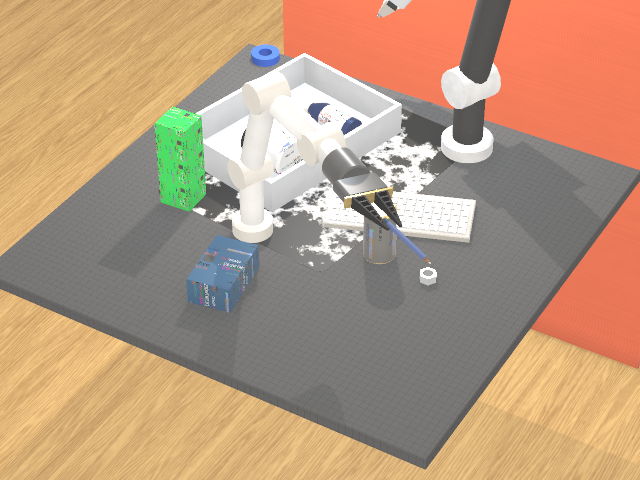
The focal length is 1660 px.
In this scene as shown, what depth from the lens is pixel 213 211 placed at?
11.372 ft

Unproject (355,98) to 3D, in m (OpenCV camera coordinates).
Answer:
(0.080, -0.318, 3.728)

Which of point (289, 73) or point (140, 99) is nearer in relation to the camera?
point (289, 73)

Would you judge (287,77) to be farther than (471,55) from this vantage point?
Yes

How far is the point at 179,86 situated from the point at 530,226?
1.963 metres

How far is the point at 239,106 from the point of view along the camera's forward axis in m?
3.698

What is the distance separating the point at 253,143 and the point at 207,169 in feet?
1.210

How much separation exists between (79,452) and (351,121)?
1.038 metres

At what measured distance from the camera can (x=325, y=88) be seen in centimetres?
378.9

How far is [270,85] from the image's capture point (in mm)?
3107

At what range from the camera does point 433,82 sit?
13.024ft

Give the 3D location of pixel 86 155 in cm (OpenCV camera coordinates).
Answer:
(-68.2, -24.7, 484.8)

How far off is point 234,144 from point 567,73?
771mm

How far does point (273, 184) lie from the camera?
11.228 ft

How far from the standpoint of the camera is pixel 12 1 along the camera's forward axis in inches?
217.53

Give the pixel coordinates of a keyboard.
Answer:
(414, 216)

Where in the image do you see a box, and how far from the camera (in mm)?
[180,158], 3385 mm

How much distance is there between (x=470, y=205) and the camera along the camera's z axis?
345.5 cm

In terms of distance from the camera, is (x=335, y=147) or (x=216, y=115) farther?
(x=216, y=115)
